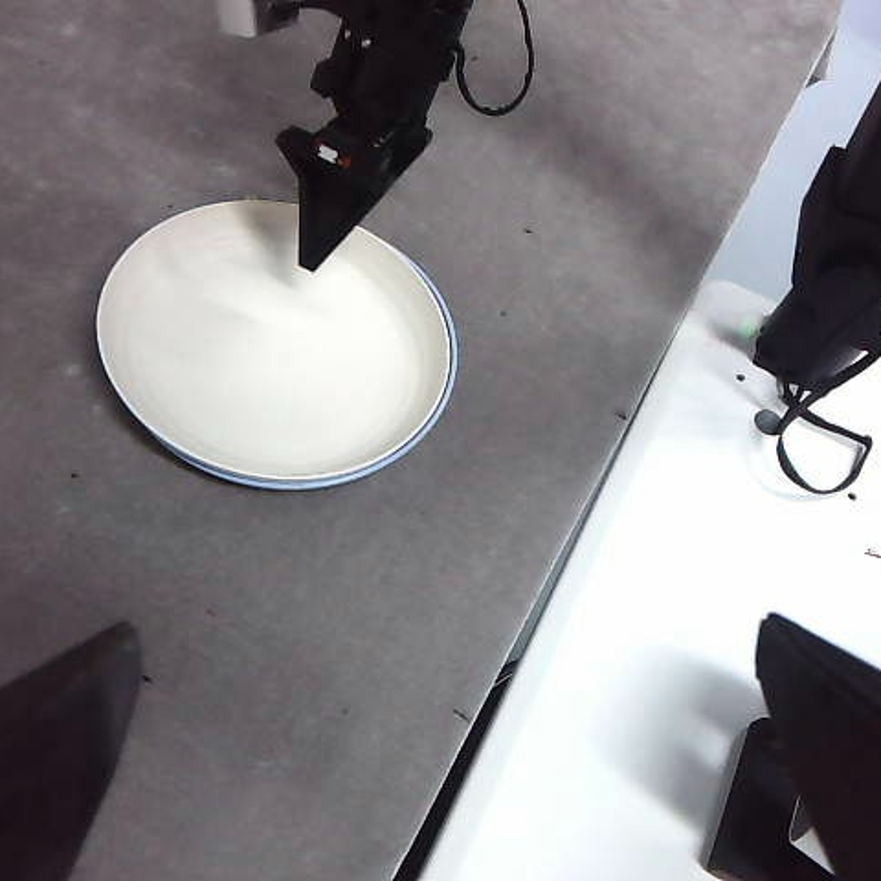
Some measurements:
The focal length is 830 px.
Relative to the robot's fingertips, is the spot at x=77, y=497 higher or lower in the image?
Higher.

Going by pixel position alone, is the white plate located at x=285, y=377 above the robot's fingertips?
Yes.

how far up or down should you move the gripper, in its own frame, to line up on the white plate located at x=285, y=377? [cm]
7.0 centimetres down.

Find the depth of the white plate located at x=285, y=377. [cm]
50.8 centimetres.

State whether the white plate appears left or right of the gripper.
Left.

